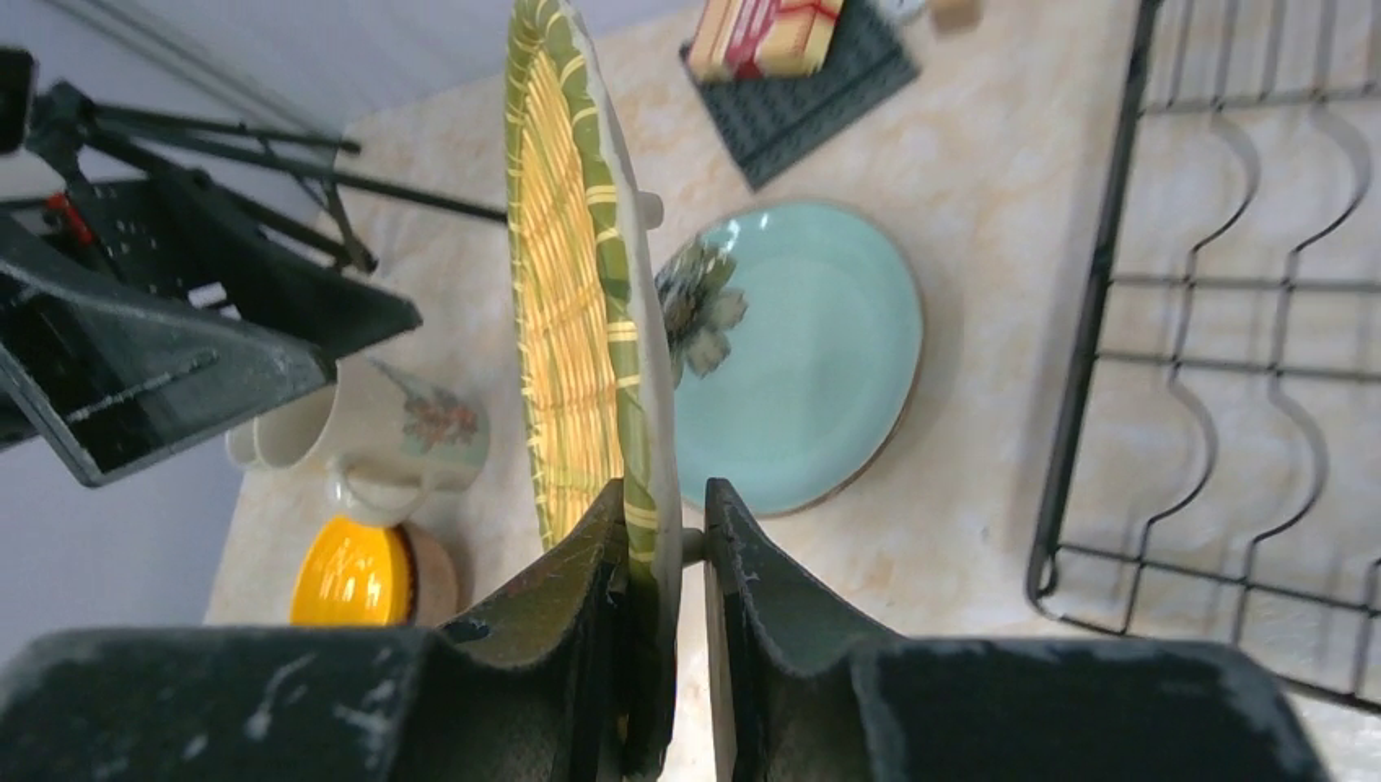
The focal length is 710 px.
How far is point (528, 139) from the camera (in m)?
0.187
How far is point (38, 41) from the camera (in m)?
0.637
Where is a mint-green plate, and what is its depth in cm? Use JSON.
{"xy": [789, 416], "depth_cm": 42.0}
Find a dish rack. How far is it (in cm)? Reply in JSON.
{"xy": [1210, 522], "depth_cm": 30.5}
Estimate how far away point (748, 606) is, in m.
0.081
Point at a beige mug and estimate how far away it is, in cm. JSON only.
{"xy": [381, 430], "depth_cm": 46.5}
